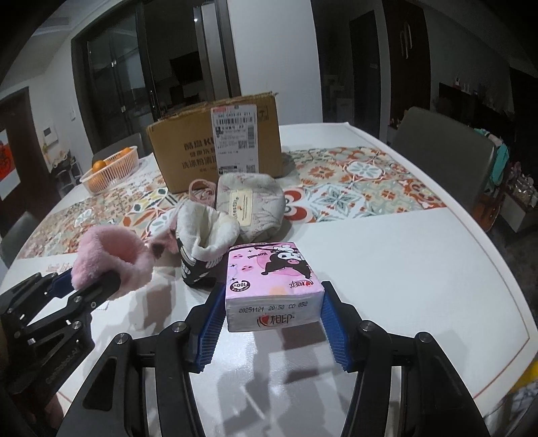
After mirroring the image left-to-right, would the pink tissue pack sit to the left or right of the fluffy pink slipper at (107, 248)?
left
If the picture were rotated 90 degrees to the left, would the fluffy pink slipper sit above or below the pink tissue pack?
below
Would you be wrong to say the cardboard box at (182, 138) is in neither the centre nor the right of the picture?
no
